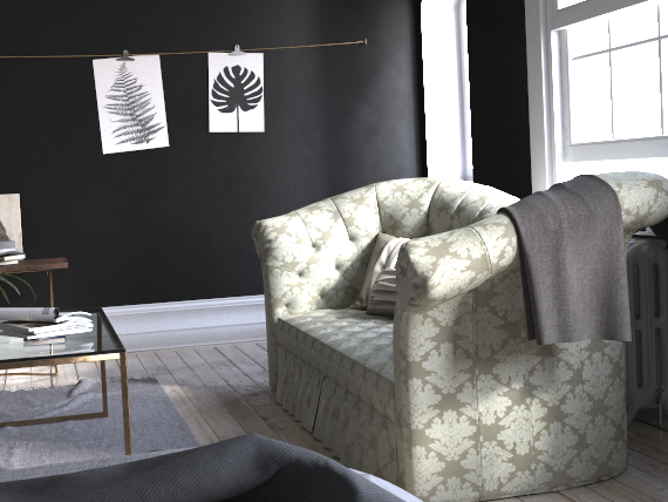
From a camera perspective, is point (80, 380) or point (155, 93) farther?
point (155, 93)

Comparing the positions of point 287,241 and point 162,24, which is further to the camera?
point 162,24

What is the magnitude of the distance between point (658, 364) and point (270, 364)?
6.87ft

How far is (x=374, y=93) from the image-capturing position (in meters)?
7.77

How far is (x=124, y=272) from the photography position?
24.1ft

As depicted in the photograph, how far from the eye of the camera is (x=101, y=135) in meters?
7.23

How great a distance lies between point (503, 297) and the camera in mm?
3629

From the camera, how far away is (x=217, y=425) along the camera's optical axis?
5.02 meters

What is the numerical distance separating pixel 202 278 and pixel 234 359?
0.88m

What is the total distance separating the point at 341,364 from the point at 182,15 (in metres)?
3.82

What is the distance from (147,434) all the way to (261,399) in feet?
2.78

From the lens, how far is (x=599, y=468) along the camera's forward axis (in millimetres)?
3839

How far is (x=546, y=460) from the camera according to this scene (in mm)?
3741

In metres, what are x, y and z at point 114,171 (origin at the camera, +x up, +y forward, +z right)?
(0.56, 7.27, -1.55)

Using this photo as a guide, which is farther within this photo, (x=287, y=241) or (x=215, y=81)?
(x=215, y=81)

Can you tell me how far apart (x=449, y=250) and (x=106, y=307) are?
440 cm

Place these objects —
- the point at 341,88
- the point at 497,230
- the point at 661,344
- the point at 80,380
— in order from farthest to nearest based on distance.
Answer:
the point at 341,88
the point at 80,380
the point at 661,344
the point at 497,230

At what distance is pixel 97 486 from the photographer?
1419 mm

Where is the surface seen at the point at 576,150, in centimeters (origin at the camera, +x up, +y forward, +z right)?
(54, 558, 130)

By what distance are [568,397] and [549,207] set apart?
2.43ft

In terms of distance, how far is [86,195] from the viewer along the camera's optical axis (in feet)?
23.7

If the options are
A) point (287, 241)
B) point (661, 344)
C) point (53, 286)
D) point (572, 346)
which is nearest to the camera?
point (572, 346)

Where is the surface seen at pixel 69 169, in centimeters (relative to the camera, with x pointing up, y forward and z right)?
(57, 719, -184)
